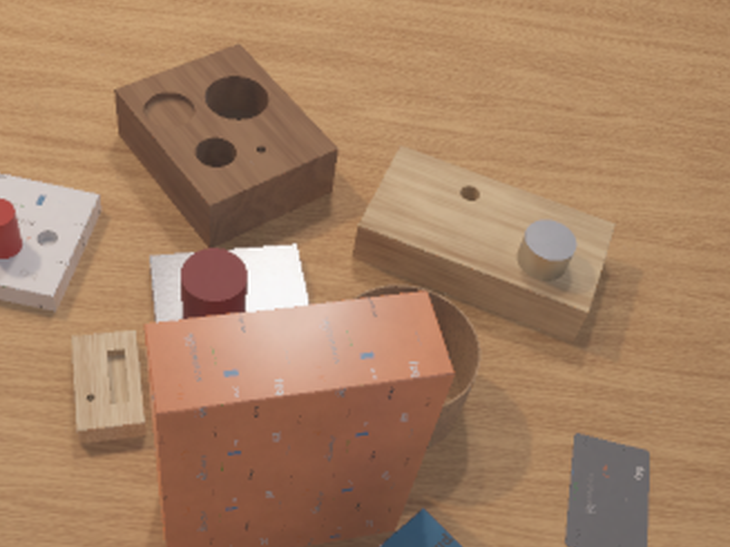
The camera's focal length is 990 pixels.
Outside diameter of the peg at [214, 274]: 2 inches
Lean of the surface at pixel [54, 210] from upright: 90 degrees
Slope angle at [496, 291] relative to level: 89 degrees
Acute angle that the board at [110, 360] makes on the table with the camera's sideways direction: 78 degrees
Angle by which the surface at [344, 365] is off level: 0 degrees
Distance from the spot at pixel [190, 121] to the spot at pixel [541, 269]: 11 inches
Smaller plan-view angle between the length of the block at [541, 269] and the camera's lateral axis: 21 degrees
